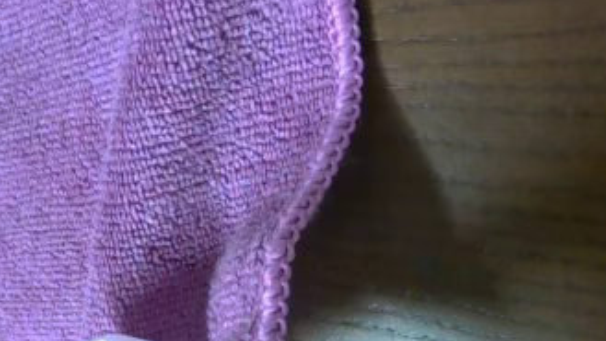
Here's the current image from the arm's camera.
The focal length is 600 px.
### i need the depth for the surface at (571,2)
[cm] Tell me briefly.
Looking through the camera, the surface at (571,2) is about 9.3 cm away.

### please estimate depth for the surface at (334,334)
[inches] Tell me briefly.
The camera is separated from the surface at (334,334) by 4.6 in.

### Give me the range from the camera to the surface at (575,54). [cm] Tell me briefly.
The surface at (575,54) is at a depth of 9.4 cm.

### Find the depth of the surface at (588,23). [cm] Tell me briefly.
The surface at (588,23) appears at a camera distance of 9.3 cm.

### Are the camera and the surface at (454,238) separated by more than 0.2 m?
no

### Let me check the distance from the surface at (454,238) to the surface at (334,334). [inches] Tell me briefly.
The distance from the surface at (454,238) to the surface at (334,334) is 1.2 in.

